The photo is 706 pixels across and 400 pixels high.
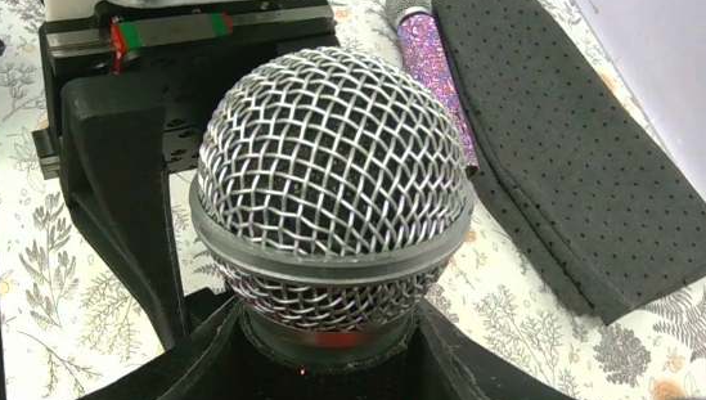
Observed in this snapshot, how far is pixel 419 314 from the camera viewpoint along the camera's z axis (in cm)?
12.4

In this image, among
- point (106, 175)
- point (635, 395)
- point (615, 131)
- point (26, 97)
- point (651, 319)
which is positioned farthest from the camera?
point (615, 131)

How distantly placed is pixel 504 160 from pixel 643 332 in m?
0.210

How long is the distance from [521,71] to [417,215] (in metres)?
0.608

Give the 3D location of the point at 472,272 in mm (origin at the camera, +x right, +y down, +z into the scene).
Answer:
(107, 65, 502)

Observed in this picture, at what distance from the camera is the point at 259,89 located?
3.83 inches

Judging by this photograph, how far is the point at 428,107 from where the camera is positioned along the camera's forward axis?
0.324 ft

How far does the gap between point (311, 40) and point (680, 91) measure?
0.661 metres

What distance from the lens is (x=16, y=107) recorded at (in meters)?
0.445

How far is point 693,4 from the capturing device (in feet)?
2.149

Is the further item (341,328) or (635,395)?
(635,395)

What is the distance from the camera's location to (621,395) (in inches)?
19.10

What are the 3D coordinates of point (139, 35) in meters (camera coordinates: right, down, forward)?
(-0.052, -0.040, 0.135)

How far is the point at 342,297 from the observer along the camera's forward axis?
0.091m

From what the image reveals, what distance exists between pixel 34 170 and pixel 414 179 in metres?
0.419

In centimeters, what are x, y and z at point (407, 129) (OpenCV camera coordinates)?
(0.9, -1.1, 9.3)

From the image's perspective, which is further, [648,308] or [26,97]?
[648,308]

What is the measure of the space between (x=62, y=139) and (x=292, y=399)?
0.319 feet

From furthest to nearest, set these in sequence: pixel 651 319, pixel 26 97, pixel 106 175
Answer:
1. pixel 651 319
2. pixel 26 97
3. pixel 106 175

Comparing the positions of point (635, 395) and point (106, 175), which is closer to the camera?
point (106, 175)

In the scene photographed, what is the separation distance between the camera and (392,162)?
0.295 ft

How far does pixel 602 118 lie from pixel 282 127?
629 mm

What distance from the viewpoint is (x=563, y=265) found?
0.507m
